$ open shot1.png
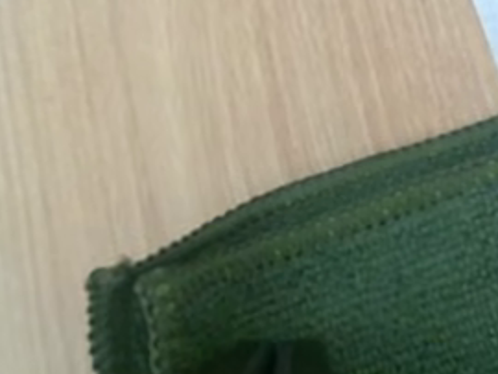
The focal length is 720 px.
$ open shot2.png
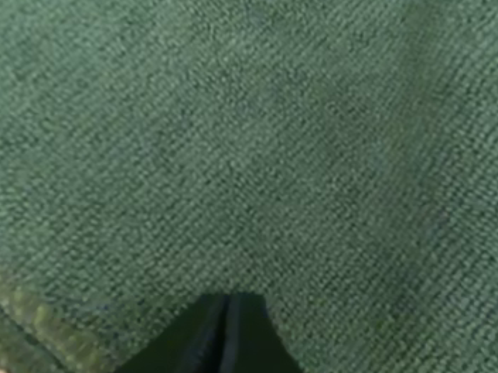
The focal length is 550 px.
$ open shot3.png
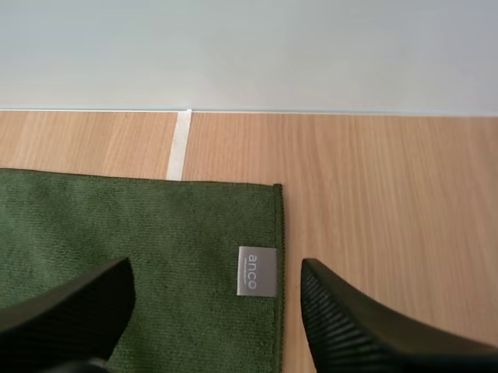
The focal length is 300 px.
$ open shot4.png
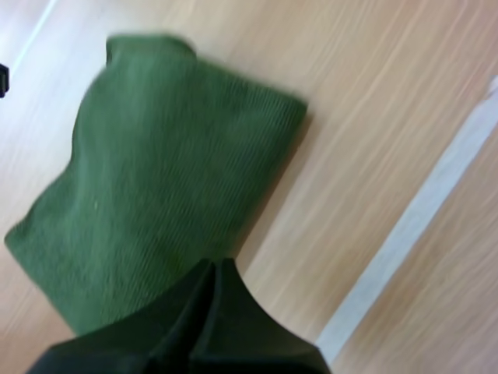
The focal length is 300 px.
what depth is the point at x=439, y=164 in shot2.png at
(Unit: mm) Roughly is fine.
124
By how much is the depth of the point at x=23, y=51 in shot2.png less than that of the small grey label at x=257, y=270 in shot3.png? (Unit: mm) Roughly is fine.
79
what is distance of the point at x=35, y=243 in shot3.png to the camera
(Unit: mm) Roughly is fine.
223
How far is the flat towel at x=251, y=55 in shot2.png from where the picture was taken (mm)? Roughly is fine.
131
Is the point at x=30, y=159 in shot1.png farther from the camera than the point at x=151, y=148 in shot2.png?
Yes.
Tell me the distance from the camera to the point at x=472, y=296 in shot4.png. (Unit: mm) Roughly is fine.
135
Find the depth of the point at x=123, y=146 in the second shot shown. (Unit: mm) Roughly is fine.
123
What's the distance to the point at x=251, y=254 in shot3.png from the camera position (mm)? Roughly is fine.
204
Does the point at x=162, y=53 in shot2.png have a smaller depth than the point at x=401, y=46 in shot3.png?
Yes.
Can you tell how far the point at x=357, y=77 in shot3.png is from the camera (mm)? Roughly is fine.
212
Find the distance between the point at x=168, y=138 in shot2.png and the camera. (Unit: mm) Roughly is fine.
125
